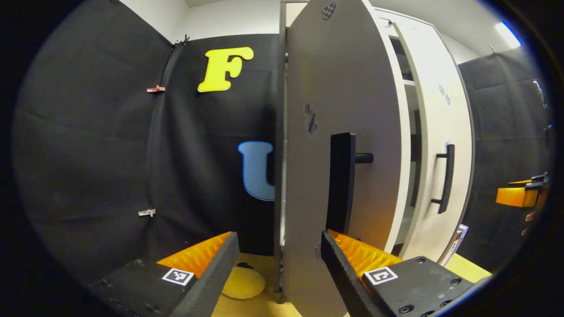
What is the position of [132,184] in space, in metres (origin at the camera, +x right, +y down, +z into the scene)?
(-0.695, 0.150, 0.620)

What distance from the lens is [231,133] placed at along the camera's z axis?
0.848 metres

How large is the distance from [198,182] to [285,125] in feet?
2.193

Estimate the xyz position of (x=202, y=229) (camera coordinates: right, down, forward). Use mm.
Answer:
(-426, 445, 846)

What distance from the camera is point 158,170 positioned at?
78.0cm

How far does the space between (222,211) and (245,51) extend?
100.3 centimetres

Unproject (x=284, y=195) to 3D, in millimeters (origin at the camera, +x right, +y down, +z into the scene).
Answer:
(5, 91, 381)

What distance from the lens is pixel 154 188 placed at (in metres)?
0.759

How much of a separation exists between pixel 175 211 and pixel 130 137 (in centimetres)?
48.8

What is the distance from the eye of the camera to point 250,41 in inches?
33.11

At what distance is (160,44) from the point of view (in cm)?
65.4

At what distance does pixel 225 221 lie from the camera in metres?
0.861

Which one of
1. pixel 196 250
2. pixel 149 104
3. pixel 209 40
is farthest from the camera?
pixel 209 40

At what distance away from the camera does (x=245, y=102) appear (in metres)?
0.848

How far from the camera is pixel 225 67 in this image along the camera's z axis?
0.827 meters

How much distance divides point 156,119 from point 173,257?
94.2 centimetres

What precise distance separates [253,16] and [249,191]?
4.152 ft

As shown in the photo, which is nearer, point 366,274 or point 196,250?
point 366,274

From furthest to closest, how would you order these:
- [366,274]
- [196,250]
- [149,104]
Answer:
[149,104] → [196,250] → [366,274]

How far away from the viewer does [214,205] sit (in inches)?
33.50

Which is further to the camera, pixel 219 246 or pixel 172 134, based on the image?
pixel 172 134

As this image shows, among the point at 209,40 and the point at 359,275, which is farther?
the point at 209,40
